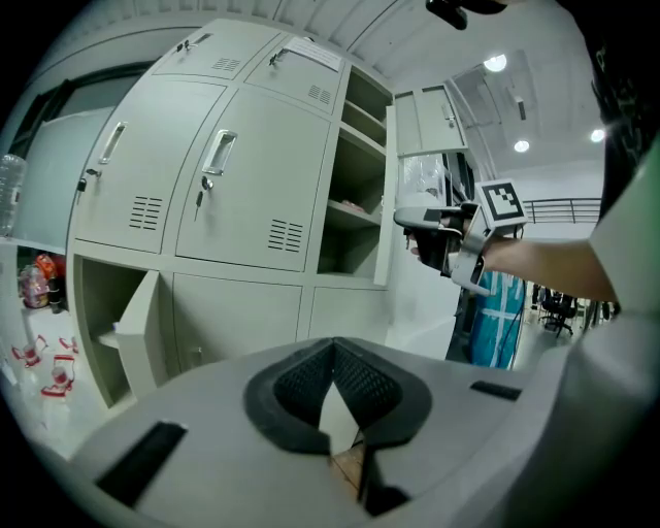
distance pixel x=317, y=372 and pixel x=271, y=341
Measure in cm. 27.6 cm
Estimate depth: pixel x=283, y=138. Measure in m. 0.296 m
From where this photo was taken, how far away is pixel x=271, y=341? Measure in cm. 30.9 cm
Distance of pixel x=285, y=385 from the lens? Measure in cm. 6.2 cm
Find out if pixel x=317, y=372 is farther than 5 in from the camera No
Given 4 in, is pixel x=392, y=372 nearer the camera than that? Yes
